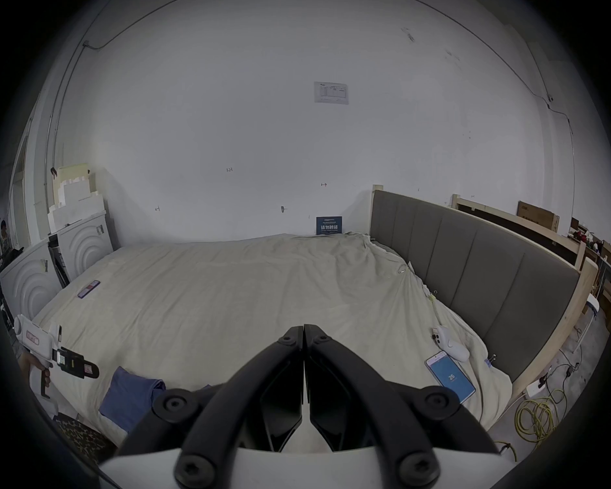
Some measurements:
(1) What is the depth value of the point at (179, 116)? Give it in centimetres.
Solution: About 88.6 cm.
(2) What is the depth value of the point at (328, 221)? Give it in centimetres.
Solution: About 125.4 cm.
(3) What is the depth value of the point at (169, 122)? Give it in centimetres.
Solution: About 88.9 cm.
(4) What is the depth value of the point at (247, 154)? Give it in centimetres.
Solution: About 105.4 cm.
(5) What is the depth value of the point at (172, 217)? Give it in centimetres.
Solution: About 114.5 cm.
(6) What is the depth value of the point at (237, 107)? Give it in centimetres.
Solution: About 92.9 cm.
